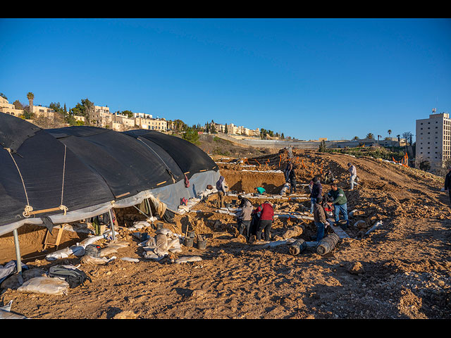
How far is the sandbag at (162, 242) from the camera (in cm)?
659.2
